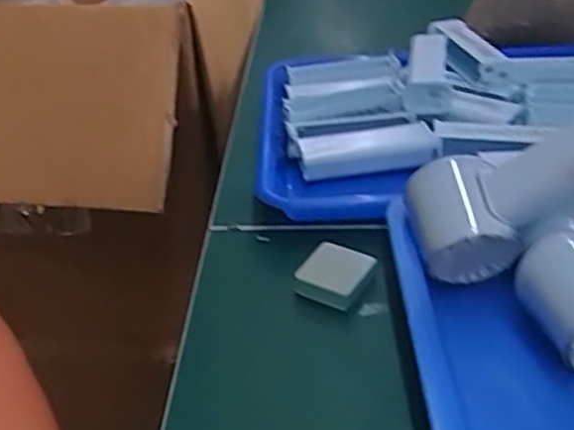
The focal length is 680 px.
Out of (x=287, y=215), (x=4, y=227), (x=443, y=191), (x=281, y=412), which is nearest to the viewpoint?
(x=281, y=412)

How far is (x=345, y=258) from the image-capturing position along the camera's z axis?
0.439 m

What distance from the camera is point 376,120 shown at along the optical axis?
55.5cm

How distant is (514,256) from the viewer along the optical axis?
15.21 inches

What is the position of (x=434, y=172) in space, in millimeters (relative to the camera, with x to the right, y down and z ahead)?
(88, -25, 411)

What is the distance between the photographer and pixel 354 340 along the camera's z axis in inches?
15.83

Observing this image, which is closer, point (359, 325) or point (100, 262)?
point (359, 325)

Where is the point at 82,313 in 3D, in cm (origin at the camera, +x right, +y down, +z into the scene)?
(-24.3, 11.8, 80.2)

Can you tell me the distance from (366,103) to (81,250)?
397 millimetres

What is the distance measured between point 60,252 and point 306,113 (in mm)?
395

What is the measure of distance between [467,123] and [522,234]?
6.80 inches

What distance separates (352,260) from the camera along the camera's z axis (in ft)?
1.436

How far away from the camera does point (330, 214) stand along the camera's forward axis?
0.481 m

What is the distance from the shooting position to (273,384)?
379mm

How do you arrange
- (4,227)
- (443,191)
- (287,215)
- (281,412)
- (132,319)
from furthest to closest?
1. (132,319)
2. (4,227)
3. (287,215)
4. (443,191)
5. (281,412)

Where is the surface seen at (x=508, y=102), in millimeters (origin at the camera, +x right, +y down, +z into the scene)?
(180, -92, 561)

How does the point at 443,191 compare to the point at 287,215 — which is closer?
the point at 443,191

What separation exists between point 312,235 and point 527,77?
244 millimetres

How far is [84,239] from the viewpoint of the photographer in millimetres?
789

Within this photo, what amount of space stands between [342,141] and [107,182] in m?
0.206

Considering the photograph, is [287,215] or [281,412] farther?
[287,215]

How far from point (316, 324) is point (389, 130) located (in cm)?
19.0

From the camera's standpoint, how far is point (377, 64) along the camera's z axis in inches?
25.27
